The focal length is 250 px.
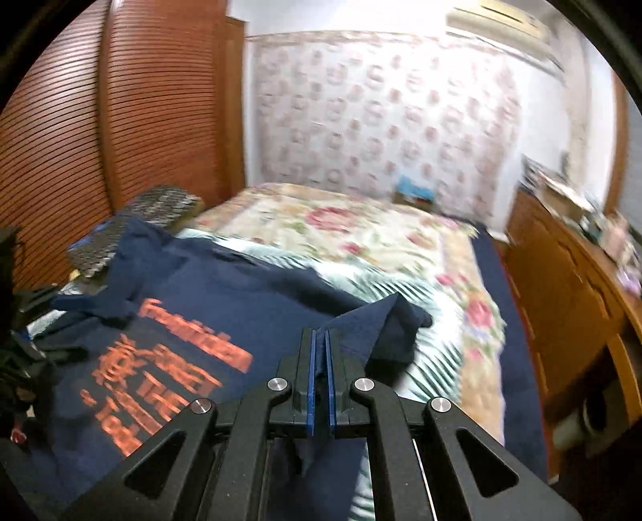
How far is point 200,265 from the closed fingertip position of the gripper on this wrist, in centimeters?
23.3

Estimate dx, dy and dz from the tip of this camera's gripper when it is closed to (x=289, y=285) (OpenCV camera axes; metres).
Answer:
(-0.033, -0.024, 0.145)

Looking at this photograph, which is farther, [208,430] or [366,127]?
[366,127]

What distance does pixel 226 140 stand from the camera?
46.30 inches

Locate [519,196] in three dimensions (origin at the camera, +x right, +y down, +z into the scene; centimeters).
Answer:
(159.0, -61.2, 142.5)

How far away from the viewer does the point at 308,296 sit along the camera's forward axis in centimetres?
26.4

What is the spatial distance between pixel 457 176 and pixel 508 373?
65.12 inches

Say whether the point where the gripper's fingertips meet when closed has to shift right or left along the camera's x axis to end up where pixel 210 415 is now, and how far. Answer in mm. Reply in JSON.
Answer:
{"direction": "left", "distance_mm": 32}

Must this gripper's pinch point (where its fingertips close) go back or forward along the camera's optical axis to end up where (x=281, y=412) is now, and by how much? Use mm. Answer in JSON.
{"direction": "back", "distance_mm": 64}

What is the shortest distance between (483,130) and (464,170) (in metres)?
0.38

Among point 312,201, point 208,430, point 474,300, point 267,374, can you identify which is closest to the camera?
point 208,430

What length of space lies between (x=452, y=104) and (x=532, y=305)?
4.939 ft

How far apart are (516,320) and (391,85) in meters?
1.78

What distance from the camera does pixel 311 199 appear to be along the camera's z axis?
1.28 metres

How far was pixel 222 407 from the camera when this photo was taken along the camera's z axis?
0.07 m

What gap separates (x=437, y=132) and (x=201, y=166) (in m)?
1.63

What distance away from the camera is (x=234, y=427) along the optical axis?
55mm

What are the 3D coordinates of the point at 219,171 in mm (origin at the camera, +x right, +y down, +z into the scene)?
(-551, -571, 1224)

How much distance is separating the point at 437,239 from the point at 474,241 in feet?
0.66

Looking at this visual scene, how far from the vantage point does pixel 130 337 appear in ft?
0.64

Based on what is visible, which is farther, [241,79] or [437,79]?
[241,79]

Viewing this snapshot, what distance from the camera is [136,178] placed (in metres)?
0.74

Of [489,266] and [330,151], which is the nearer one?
[489,266]

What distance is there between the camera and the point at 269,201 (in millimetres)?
1224

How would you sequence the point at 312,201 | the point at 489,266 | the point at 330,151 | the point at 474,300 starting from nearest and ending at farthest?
the point at 474,300, the point at 489,266, the point at 312,201, the point at 330,151

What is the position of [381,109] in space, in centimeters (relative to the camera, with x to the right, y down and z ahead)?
(47.7, -125.4, 155.0)

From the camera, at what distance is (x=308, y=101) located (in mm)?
1683
